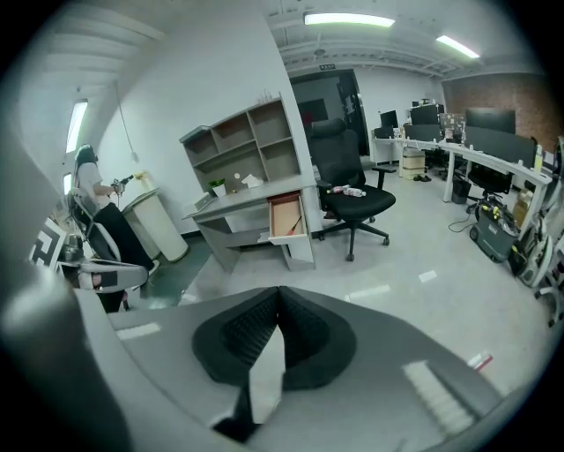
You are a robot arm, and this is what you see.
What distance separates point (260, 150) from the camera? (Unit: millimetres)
Approximately 898 millimetres.
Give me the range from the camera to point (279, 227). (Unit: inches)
It's 30.9 inches away.
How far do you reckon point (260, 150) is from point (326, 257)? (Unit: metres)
I'd say 1.015 metres.
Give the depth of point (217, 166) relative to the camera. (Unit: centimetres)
110.0 centimetres.
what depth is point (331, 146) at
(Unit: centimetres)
Looks like 112.1 centimetres.
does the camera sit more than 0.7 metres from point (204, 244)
Yes.
